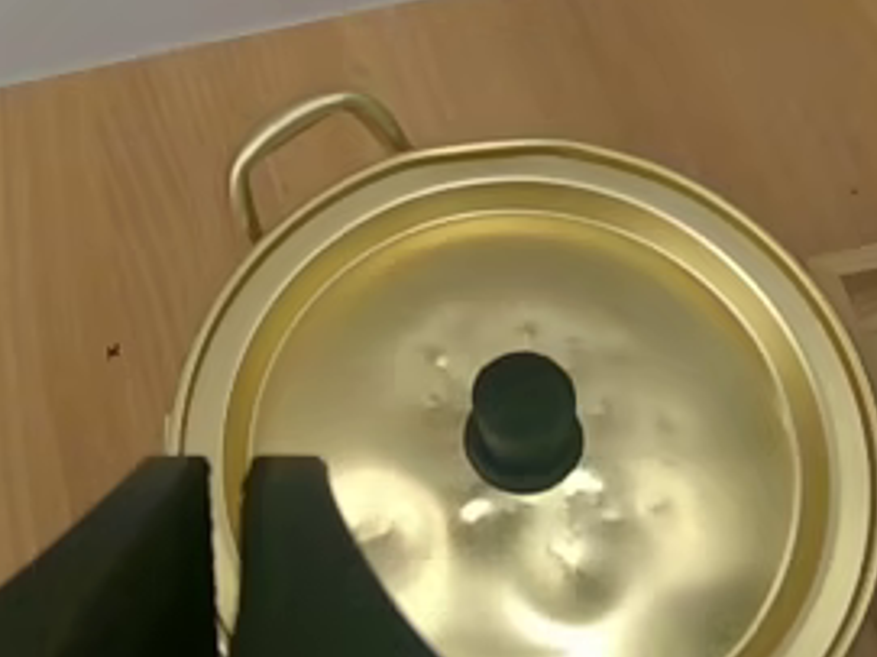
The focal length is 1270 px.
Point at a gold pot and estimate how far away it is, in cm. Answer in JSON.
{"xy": [584, 406], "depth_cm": 30.5}
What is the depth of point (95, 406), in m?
0.399
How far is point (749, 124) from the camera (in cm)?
43.5
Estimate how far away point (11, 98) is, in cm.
46.6
